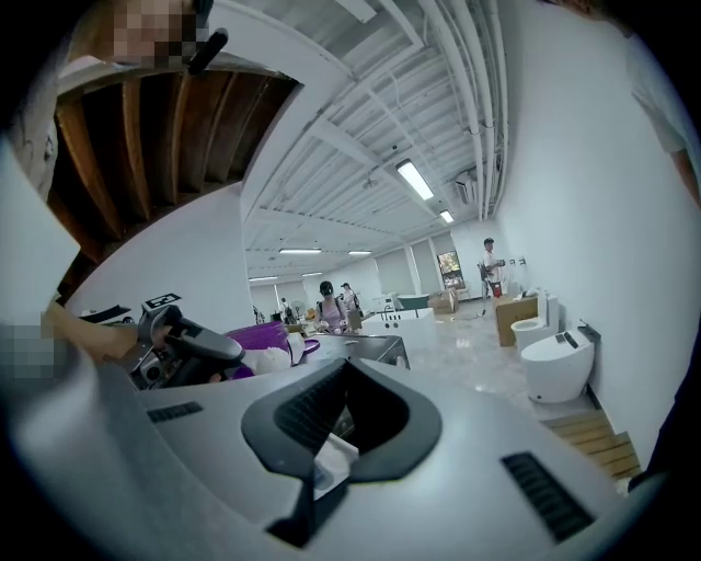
Give the depth of pixel 244,144 relative to the camera. [m] No need to be exact. Answer in a sentence.
It's roughly 1.1 m from the lens.

depth from camera for pixel 466,253
[m] No need to be exact. Tell me briefly.
Roughly 4.0 m.

Which object, pixel 421,176 or pixel 242,287, has more distance to the camera? Answer in a sentence.
Pixel 421,176 is deeper.

Which of these is closer to the viewer: pixel 399,267 or pixel 437,139? Answer in a sentence.
Pixel 437,139 is the nearer one.

what is distance between pixel 437,139 and pixel 399,267
[m] No need to be exact. Answer in a sentence.
I get 3.3 m.

Say how far pixel 463,358 is from pixel 242,287. [m] No need to be exact. Tell me briefly.
About 2.9 m, straight-line.

Tell me the distance between the camera and pixel 463,358. [m] No need to be exact. Tell me briefly.
2.0 m.

